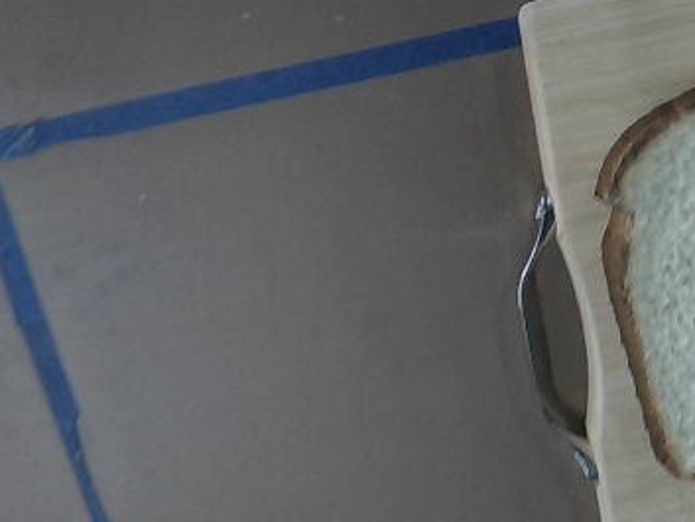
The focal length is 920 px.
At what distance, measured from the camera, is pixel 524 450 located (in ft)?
1.150

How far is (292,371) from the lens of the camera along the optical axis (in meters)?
0.343

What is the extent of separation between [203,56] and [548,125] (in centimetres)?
11.5

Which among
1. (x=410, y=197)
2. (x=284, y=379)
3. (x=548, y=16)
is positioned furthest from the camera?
(x=284, y=379)

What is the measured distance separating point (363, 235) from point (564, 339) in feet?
0.278

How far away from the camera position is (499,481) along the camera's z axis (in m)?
0.355

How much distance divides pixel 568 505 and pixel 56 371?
20.1cm

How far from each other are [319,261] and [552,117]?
0.096 meters

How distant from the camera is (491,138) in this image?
0.314 metres

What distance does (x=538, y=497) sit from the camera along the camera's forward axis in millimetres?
357

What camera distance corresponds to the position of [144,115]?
0.316 metres

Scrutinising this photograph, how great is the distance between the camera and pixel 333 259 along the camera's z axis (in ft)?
1.079

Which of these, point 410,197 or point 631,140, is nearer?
point 631,140

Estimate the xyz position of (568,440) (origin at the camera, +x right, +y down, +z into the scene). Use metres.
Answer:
(0.085, 0.070, 0.347)

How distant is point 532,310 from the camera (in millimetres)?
332

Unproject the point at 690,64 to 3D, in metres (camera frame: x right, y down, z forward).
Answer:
(0.112, -0.065, 0.290)

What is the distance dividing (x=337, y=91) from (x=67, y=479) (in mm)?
180

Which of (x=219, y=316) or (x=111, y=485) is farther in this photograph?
(x=111, y=485)

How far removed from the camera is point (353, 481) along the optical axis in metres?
0.357

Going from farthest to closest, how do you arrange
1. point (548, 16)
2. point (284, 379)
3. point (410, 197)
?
point (284, 379)
point (410, 197)
point (548, 16)

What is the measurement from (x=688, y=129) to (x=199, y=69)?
0.528ft

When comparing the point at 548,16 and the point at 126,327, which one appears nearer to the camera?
the point at 548,16

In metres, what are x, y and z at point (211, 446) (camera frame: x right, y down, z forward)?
(-0.051, 0.070, 0.353)
